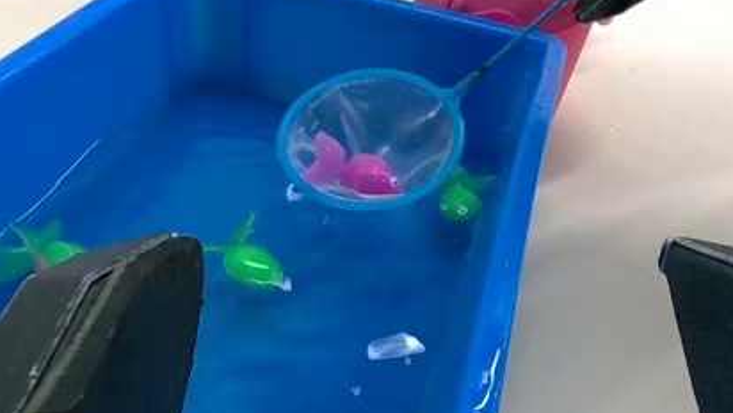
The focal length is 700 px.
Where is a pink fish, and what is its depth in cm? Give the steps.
Pixel: (367, 175)
Edges: (347, 164), (401, 191)
Size in pixels = √((401 − 347)² + (191 − 164)²) = 60 px
Real size ≈ 2.5 cm
Depth = focal length × real size / size in pixels = 700 × 2.5 / 60 = 29.2 cm
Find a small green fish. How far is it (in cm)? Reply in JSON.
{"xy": [461, 202], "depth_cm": 31.3}
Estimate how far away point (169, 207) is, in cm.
30.2
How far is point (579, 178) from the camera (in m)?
0.39
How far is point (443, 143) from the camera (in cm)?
27.9
